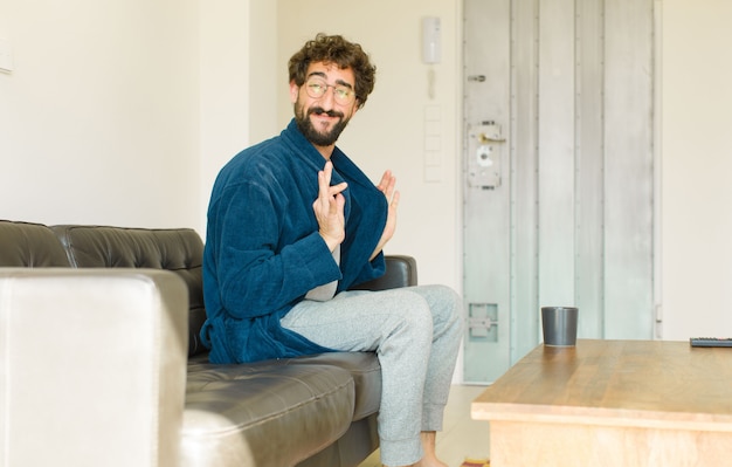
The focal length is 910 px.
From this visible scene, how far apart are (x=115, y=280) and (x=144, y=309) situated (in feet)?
0.23

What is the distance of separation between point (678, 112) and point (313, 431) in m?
3.55

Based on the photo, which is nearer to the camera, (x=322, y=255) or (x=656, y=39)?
(x=322, y=255)

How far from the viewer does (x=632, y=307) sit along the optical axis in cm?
489

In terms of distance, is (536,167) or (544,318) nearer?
(544,318)

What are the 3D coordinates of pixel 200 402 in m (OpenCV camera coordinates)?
(-0.31, 0.31, 1.68)

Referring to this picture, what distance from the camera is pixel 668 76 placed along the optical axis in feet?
15.9

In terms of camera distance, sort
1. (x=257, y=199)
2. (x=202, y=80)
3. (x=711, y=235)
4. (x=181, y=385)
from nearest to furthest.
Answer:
(x=181, y=385) → (x=257, y=199) → (x=202, y=80) → (x=711, y=235)

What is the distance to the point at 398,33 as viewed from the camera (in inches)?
201

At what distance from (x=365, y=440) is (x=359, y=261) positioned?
61 cm

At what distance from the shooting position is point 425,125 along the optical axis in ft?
16.5

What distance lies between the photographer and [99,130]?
10.4ft

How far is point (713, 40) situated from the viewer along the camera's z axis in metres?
4.79

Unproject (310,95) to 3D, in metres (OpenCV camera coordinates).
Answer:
(-0.17, -0.42, 2.79)

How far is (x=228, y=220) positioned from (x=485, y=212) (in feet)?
9.35

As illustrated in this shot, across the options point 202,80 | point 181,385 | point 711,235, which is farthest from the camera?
point 711,235

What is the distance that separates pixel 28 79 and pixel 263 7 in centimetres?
160

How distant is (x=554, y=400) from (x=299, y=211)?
1141 millimetres

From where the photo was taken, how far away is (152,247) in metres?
2.78

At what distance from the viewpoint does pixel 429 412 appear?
2602mm

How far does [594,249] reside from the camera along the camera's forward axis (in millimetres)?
4930

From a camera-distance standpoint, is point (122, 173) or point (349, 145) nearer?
point (122, 173)

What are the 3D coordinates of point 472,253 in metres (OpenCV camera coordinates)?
(0.59, 0.11, 5.03)
